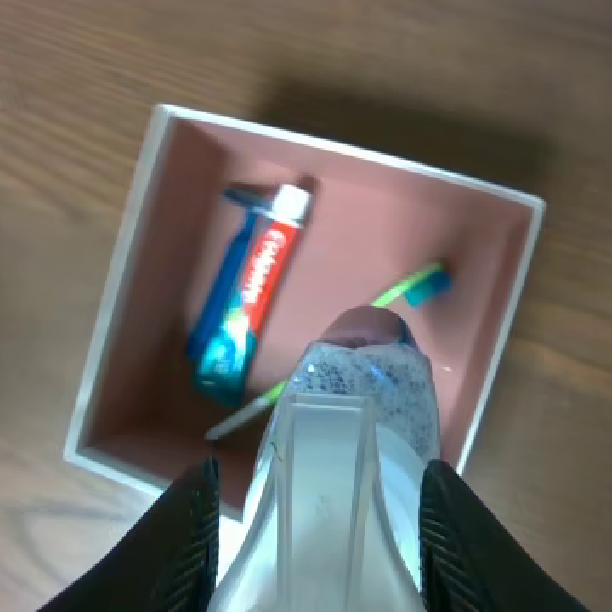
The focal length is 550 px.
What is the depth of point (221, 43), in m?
0.365
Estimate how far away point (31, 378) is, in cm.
39.4
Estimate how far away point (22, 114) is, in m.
0.394
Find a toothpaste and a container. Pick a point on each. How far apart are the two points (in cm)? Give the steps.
Toothpaste: at (233, 340), depth ≈ 34.8 cm
Container: at (407, 215), depth ≈ 34.0 cm
Difference across the image ≈ 13.3 cm
Depth difference = 34.8 - 34.0 = 0.8 cm
Straight-line distance = sqrt(difference across the image^2 + depth difference^2) = sqrt(13.3^2 + 0.8^2) = 13.3 cm
